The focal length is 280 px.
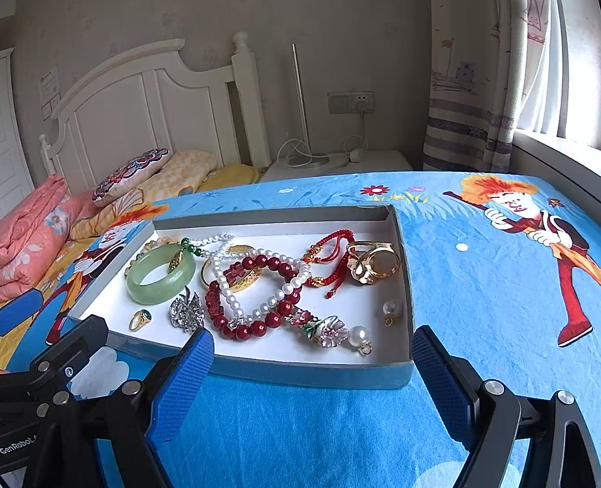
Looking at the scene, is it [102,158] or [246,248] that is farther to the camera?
[102,158]

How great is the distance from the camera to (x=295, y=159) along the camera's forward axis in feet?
3.362

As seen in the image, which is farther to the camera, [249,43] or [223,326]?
[249,43]

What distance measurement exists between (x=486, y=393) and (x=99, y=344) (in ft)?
0.564

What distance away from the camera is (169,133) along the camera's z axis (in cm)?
106.7

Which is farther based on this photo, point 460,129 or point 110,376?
point 460,129

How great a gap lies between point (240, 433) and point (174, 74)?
1.243 meters

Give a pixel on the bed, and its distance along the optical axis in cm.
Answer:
[470, 249], 23.1 cm

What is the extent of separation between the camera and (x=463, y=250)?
0.761 ft

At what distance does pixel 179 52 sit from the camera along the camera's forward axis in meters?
0.885

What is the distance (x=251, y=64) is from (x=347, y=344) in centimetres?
104.8

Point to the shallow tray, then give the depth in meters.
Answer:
(312, 372), 0.136 meters

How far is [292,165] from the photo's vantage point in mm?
983

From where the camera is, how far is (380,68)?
2.850 feet

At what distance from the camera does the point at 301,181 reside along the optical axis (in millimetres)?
422

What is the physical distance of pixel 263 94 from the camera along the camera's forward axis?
0.981m

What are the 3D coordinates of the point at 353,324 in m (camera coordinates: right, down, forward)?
(0.037, 0.056, 0.183)

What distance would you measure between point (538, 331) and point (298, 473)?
0.189m

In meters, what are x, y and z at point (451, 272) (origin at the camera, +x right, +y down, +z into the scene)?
(0.129, 0.023, 0.211)
